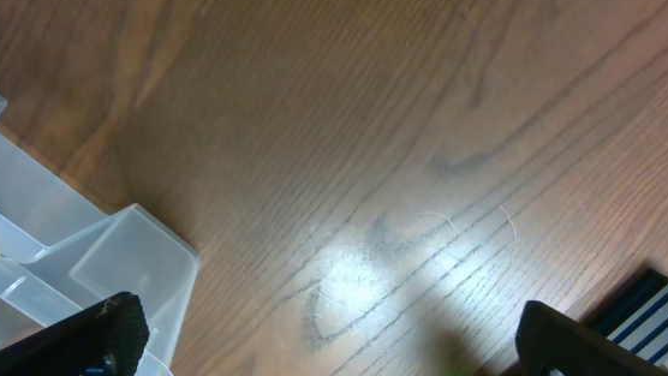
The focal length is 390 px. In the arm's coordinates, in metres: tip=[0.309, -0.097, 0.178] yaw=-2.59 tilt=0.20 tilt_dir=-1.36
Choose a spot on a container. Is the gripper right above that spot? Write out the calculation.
Container: pixel (53, 254)
Going straight down, the gripper lands at: (309, 172)
Error right in the picture ~ -0.188 m
Error up in the picture ~ -0.059 m
Picture right, in the arm's axes = (cos(yaw), sin(yaw)) = (cos(-2.59), sin(-2.59)) = (-0.852, -0.524)
Picture up, in the arm's axes = (-sin(yaw), cos(yaw)) = (0.524, -0.852)
Move = error right * picture right + error up * picture up = -0.188 * (-0.852, -0.524) + (-0.059) * (0.524, -0.852) = (0.129, 0.149) m
New position = tip + move = (0.309, -0.097) + (0.129, 0.149) = (0.438, 0.052) m
Length of the move = sqrt(0.129**2 + 0.149**2) = 0.197 m
Lined up (within 0.02 m)? 0.197 >= 0.02, so no
